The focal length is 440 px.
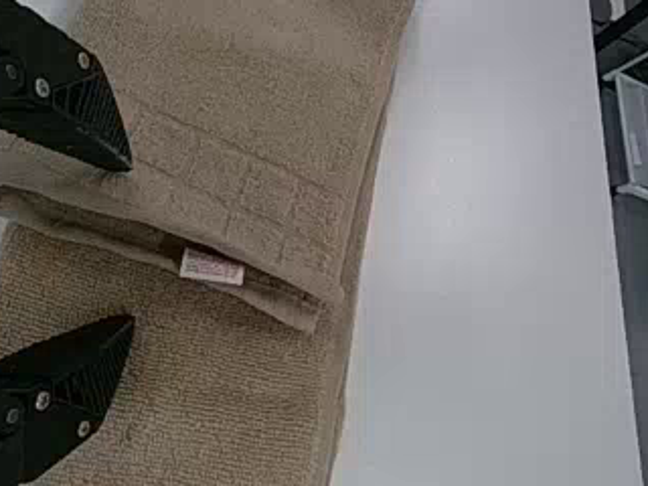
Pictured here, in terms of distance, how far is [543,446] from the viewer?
25.6cm

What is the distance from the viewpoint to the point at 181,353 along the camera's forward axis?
18.8cm

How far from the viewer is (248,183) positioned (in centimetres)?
21.1

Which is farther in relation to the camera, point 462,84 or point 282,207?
point 462,84

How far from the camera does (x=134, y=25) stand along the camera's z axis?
0.221 meters

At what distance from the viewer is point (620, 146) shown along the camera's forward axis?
6.035ft

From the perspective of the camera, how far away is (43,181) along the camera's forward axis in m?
0.164

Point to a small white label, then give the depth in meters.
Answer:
(211,268), 0.187 meters

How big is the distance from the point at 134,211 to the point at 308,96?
11.9cm

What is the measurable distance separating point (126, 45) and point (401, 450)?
0.250 meters

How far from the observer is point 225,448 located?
0.597ft

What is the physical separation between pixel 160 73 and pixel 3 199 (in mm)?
97

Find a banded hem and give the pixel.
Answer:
[191,199]

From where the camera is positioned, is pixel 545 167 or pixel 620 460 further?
pixel 545 167

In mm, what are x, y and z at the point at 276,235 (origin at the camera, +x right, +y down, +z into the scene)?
(-23, -3, 208)

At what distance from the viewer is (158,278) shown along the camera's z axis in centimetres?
19.4

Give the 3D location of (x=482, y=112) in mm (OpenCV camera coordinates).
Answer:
(114, -94, 325)

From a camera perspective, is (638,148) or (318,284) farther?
(638,148)
